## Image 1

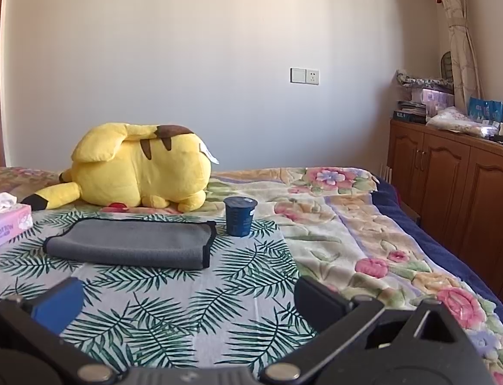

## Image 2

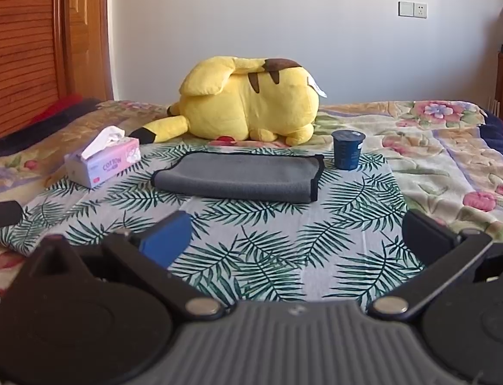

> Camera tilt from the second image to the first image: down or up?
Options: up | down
up
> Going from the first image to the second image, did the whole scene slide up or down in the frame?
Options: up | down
up
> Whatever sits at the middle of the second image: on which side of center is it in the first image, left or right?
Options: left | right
left
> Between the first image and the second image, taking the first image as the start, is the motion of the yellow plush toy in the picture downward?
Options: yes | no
no
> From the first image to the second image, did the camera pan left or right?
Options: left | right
left
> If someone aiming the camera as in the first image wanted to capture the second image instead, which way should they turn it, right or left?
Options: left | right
left
